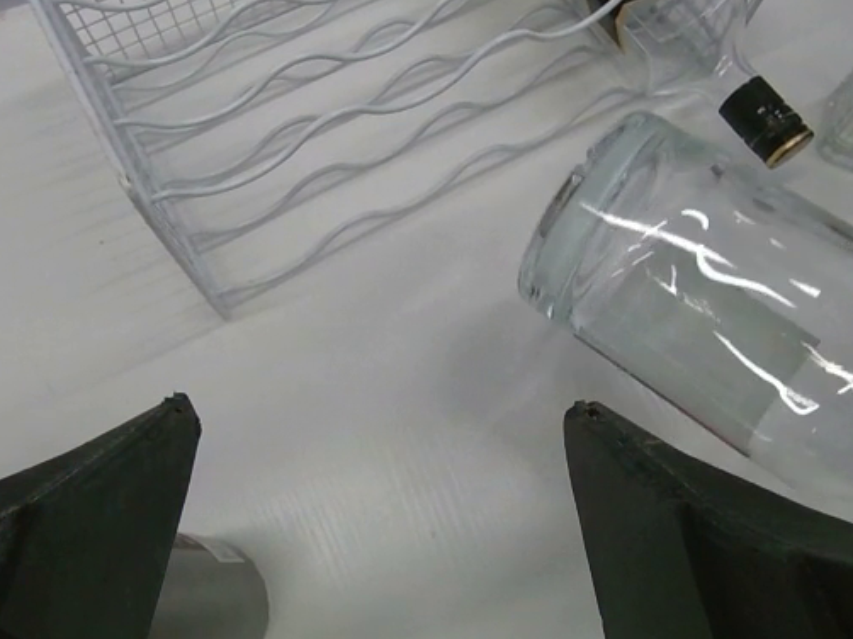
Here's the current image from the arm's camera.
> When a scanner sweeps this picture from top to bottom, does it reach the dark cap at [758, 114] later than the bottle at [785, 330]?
No
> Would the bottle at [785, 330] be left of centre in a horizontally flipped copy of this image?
Yes
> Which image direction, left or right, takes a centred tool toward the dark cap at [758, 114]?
Right
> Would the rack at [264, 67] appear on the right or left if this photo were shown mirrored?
Right
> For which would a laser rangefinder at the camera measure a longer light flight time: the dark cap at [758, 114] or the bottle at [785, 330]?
The dark cap
